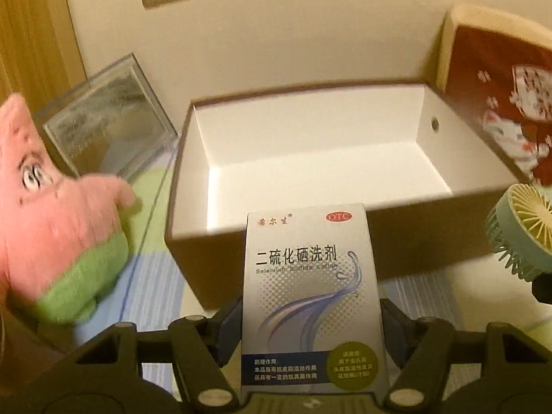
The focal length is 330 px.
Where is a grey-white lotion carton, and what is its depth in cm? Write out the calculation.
Pixel: (311, 297)
Opposite edges: (242, 303), (380, 303)
Size in pixels = 380 - 242 = 138 px
Physical size ≈ 6.1 cm
Depth = focal length * physical size / size in pixels = 330 * 6.1 / 138 = 14.6 cm
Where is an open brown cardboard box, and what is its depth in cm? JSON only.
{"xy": [210, 257], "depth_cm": 25.2}
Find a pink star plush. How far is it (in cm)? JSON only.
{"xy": [52, 219], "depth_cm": 23.5}
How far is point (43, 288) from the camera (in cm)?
22.8
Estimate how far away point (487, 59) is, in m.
0.352
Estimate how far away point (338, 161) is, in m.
0.486
